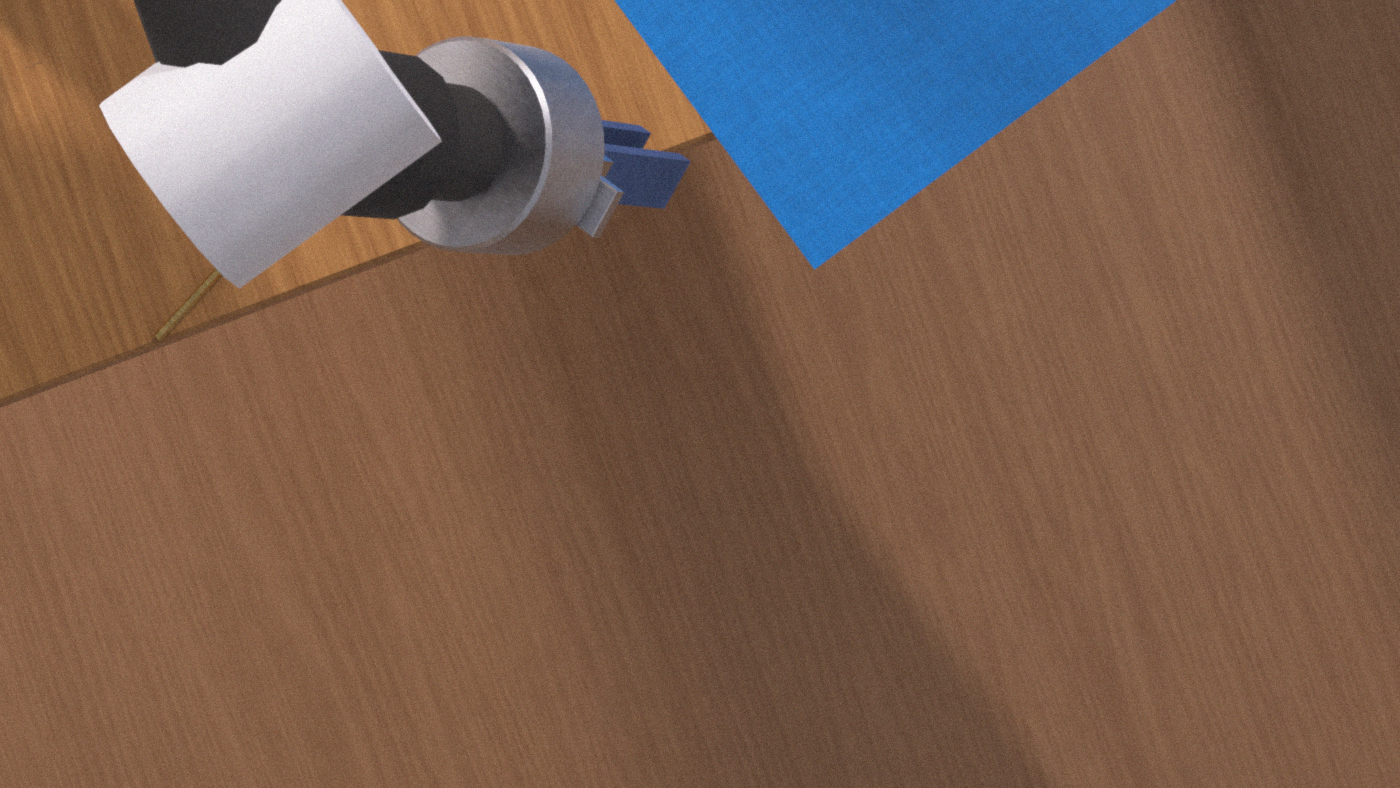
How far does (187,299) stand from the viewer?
1345 mm

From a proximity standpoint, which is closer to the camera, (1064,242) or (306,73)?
(306,73)

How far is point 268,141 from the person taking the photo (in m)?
0.964

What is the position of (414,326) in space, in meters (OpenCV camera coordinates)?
(-0.204, -0.048, 2.083)

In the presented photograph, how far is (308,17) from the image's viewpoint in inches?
38.04

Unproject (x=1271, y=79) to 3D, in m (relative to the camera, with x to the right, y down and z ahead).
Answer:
(0.409, -0.225, 2.082)

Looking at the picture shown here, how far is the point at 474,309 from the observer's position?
208.3cm

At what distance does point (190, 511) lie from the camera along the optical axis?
2.084 metres

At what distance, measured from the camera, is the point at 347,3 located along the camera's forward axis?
1.347m

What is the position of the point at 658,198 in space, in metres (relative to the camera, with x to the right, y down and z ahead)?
(-0.017, -0.082, 1.216)

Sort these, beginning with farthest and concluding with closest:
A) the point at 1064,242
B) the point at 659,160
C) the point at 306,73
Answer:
the point at 1064,242 → the point at 659,160 → the point at 306,73

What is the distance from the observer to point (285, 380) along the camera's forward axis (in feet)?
6.835

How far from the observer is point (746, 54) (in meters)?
1.347

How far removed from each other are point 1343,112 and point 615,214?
52.6cm

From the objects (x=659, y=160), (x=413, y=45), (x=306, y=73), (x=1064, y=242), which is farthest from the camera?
(x=1064, y=242)

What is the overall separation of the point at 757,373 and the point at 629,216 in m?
0.145

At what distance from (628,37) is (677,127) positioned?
47 mm

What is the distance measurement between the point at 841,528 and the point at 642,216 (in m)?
0.265

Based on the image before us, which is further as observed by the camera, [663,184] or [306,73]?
[663,184]

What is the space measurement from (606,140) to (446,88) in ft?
0.533

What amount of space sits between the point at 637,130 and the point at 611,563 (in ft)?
2.937

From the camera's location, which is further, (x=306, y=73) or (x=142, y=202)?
(x=142, y=202)

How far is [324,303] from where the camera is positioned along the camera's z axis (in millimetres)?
2083
